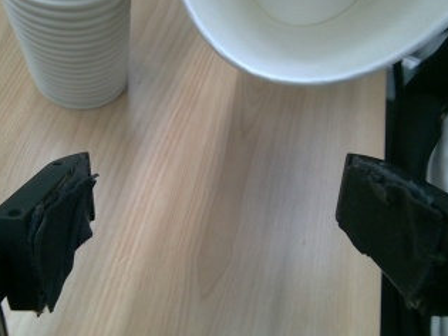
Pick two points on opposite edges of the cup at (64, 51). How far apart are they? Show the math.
Actual size ≈ 6.5 cm
Edge pixels: (23, 51), (127, 51)
Size in the image = 127 - 23 = 104 px
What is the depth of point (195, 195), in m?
0.224
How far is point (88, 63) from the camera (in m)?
0.192
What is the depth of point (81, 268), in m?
0.192
